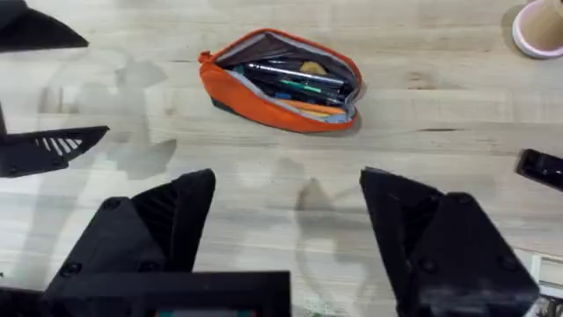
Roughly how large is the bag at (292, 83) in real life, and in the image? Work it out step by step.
Actual size ≈ 21.5 cm
Endpoints: (200, 53), (353, 104)
Apparent size = √((353 - 200)² + (104 - 53)²) = 161 px
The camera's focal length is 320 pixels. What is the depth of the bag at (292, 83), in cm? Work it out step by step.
Distance = focal length × actual size / apparent size = 320 × 21.5 / 161 = 42.7 cm
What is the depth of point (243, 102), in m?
0.441
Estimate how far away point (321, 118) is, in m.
0.421
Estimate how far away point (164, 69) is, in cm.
52.4
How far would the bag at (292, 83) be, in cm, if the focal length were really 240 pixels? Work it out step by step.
Distance = focal length × actual size / apparent size = 240 × 21.5 / 161 = 32.0 cm
